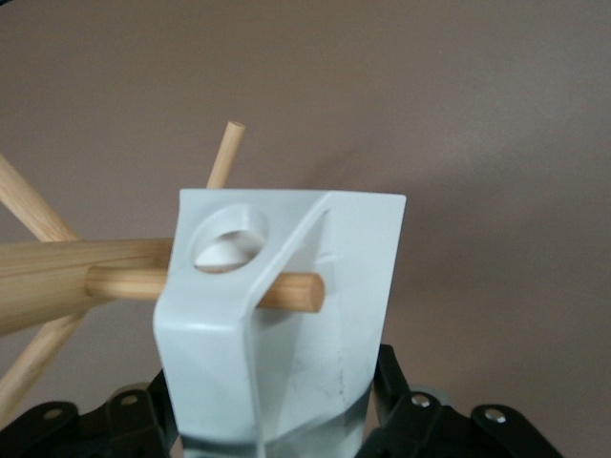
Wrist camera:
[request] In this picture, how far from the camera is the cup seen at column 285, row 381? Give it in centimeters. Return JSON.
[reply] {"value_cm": 13.0}
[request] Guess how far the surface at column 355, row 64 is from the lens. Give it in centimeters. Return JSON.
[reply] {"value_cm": 36.7}
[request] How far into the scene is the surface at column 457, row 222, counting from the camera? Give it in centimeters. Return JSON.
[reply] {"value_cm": 36.2}
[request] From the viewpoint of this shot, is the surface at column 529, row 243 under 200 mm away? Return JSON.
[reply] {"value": false}
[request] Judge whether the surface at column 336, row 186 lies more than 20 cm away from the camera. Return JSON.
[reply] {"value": true}
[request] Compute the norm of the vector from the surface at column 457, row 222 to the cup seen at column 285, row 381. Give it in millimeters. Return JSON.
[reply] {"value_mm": 286}
